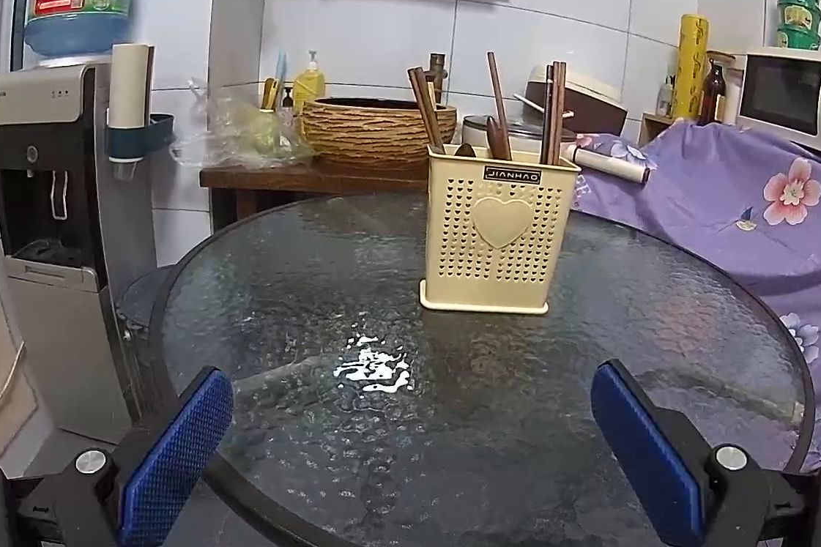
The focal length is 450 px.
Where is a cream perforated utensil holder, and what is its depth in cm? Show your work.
Position in the image: (496, 218)
Edge pixels: (427, 226), (562, 236)
Size in pixels = √((562 - 427)² + (236 - 226)²) = 135 px
Physical size ≈ 13.2 cm
Distance from the camera = focal length · physical size / size in pixels = 450 · 13.2 / 135 = 44.0 cm
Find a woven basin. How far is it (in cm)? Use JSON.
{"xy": [379, 132], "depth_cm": 94.8}
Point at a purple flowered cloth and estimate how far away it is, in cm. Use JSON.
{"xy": [794, 264], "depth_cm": 62.2}
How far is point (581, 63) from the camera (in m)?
1.319
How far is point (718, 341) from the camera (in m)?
0.405
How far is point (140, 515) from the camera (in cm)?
5.9
